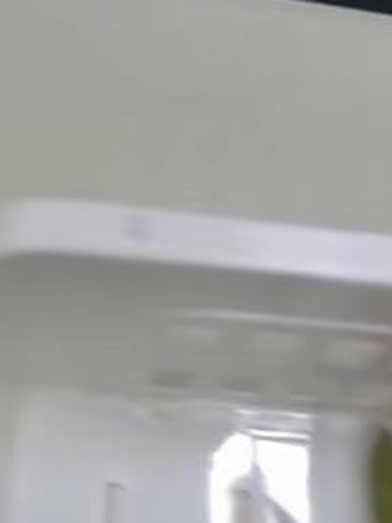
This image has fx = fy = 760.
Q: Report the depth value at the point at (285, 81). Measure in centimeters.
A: Approximately 35.7 cm
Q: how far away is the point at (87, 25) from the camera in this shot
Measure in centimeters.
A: Approximately 35.2 cm
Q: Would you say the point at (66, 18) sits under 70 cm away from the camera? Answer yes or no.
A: Yes
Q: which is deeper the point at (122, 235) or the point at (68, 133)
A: The point at (68, 133)
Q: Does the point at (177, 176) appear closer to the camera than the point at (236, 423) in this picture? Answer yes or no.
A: No
